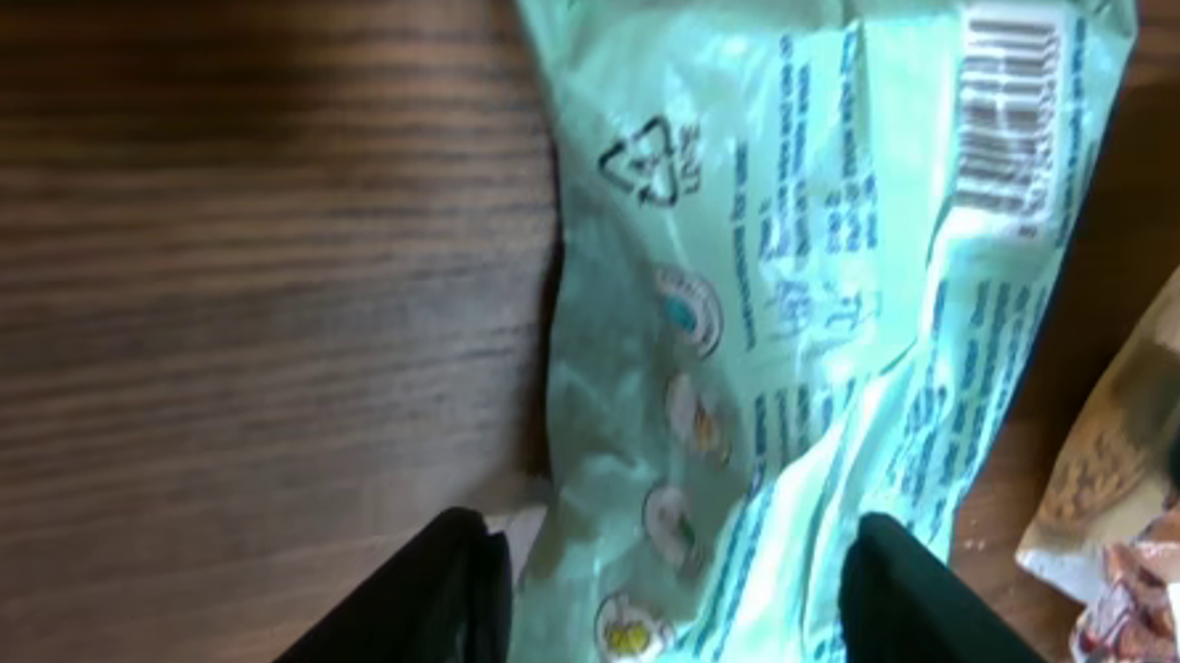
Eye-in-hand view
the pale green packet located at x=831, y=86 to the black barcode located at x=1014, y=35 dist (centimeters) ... 2.5
